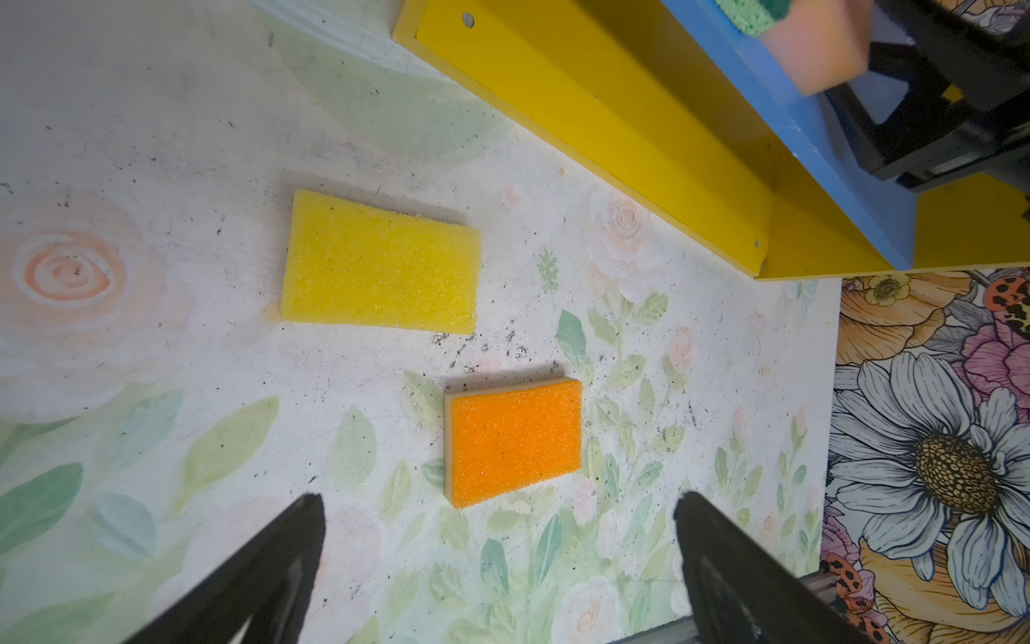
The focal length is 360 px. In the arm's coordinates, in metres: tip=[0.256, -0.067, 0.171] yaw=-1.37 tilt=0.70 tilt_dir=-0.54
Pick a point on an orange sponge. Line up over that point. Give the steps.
Orange sponge: at (513, 430)
Spot straight below the gripper: (373, 402)
Offset right in the picture ~ 0.095 m
Offset up in the picture ~ -0.025 m
Picture right, in the arm's axes = (cos(yaw), sin(yaw)) = (cos(-1.37), sin(-1.37)) = (0.199, -0.980)
Picture up, in the arm's axes = (-sin(yaw), cos(yaw)) = (0.980, 0.199)
Move = offset right * picture right + offset up * picture up = 0.095 * (0.199, -0.980) + (-0.025) * (0.980, 0.199) = (-0.006, -0.098) m
Goal = tip + move = (0.256, -0.067) + (-0.006, -0.098) = (0.250, -0.165) m
Distance to move = sqrt((-0.006)**2 + (-0.098)**2) = 0.098 m
Already lined up (within 0.02 m)? 0.098 >= 0.02, so no
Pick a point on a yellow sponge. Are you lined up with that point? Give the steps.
Yellow sponge: at (377, 266)
Spot straight below the gripper: (373, 402)
Offset right in the picture ~ -0.003 m
Offset up in the picture ~ 0.080 m
Picture right, in the arm's axes = (cos(yaw), sin(yaw)) = (cos(-1.37), sin(-1.37)) = (0.199, -0.980)
Picture up, in the arm's axes = (-sin(yaw), cos(yaw)) = (0.980, 0.199)
Move = offset right * picture right + offset up * picture up = -0.003 * (0.199, -0.980) + 0.080 * (0.980, 0.199) = (0.078, 0.019) m
Goal = tip + move = (0.256, -0.067) + (0.078, 0.019) = (0.334, -0.048) m
Distance to move = sqrt(0.078**2 + 0.019**2) = 0.080 m
Lined up (within 0.02 m)? 0.080 >= 0.02, so no
